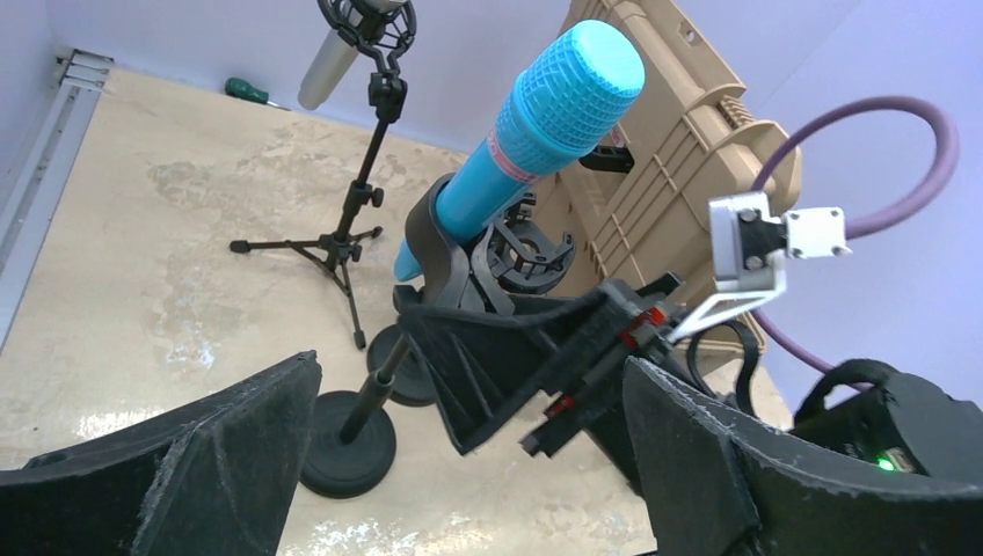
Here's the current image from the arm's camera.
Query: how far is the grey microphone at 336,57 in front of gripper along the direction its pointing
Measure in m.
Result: 0.398 meters
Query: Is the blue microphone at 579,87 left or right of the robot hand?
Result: right
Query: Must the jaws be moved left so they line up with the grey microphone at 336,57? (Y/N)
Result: Y
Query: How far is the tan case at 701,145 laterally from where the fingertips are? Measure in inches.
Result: 7.3 inches to the right
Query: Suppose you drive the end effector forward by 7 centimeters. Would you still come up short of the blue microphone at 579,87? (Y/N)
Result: Y
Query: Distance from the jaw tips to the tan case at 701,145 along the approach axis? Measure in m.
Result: 0.297 meters
